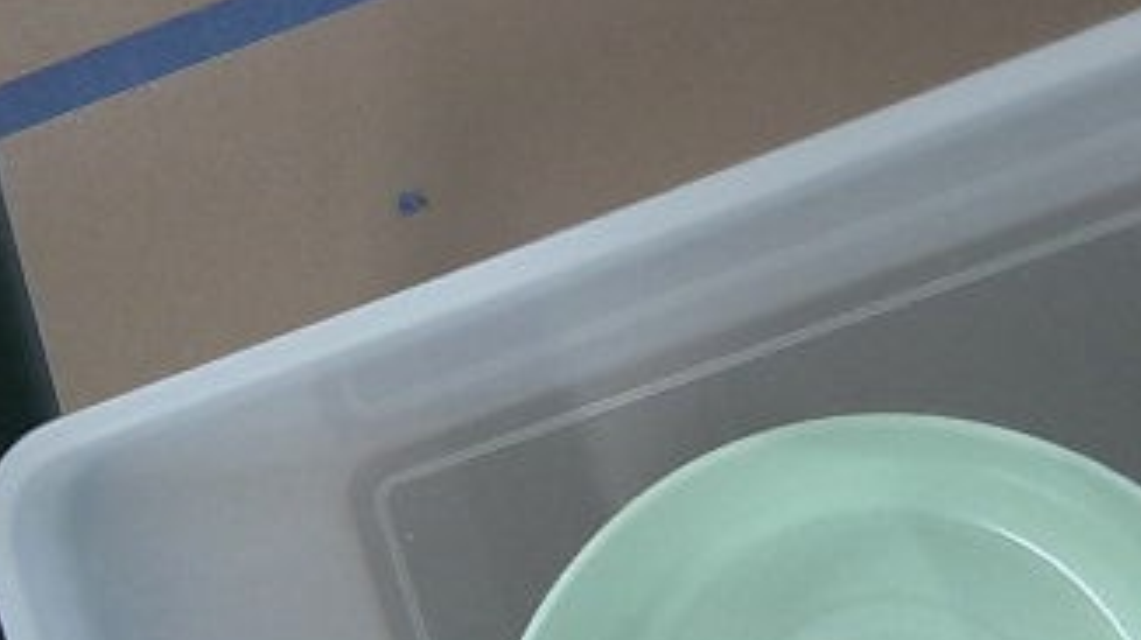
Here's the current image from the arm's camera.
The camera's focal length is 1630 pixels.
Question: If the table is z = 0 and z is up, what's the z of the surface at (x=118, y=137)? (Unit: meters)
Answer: 0.000

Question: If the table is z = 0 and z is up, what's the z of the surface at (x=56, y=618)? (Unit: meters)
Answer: 0.097

